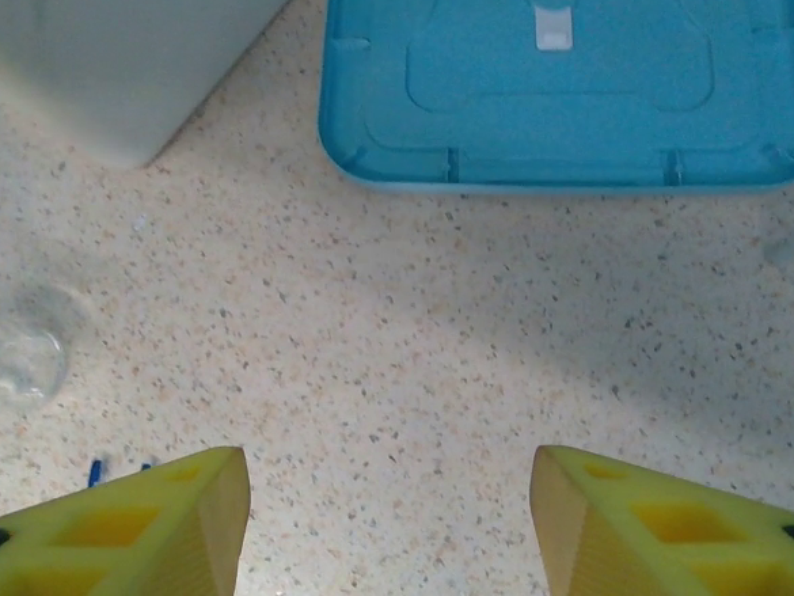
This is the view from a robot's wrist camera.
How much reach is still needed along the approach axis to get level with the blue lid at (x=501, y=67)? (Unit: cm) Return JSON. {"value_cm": 23.3}
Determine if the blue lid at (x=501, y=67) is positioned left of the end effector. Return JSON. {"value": false}
